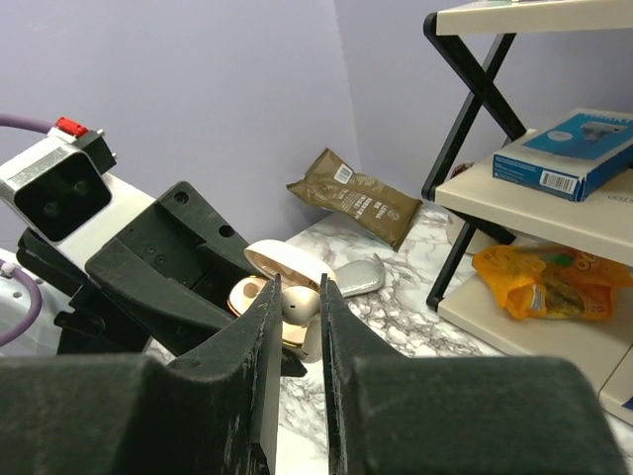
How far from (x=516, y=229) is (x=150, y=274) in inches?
15.29

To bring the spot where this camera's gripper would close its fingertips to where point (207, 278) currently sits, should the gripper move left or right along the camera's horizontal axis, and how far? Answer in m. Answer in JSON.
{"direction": "left", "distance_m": 0.061}

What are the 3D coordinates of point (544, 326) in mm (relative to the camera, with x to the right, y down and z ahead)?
(318, 122, 542)

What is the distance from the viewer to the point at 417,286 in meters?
0.70

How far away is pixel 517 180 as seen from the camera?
47.6cm

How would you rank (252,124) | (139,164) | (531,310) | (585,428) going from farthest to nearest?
(252,124)
(139,164)
(531,310)
(585,428)

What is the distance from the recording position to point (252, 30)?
0.74 metres

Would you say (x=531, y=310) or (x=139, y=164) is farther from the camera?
(x=139, y=164)

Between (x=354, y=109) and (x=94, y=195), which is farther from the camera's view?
(x=354, y=109)

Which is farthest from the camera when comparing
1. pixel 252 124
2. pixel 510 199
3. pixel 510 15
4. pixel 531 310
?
pixel 252 124

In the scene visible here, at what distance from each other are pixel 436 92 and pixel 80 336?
0.72m

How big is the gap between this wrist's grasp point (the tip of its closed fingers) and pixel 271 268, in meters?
0.04

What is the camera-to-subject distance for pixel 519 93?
645mm

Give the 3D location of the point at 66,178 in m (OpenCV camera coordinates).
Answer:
(-0.129, -0.031, 0.197)

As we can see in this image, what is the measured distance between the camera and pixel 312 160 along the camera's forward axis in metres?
0.93

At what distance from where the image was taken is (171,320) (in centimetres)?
21.0

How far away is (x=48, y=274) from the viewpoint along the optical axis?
0.926 ft

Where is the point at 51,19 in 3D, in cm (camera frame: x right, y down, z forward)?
(-38.2, -31.5, 54.9)

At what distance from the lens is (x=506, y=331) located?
548 millimetres

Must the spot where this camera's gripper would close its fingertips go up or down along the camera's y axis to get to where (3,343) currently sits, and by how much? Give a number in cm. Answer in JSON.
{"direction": "down", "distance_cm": 6.1}

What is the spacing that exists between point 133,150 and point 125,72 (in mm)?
126

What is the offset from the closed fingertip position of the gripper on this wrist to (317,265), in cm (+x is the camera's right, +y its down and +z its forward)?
(0.6, -0.9, 1.7)

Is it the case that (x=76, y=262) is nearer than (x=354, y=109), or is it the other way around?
(x=76, y=262)

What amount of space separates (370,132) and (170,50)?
1.588ft

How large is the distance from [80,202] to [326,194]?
0.66 meters

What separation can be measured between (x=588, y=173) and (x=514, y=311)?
0.691 ft

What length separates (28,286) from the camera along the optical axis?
0.972 ft
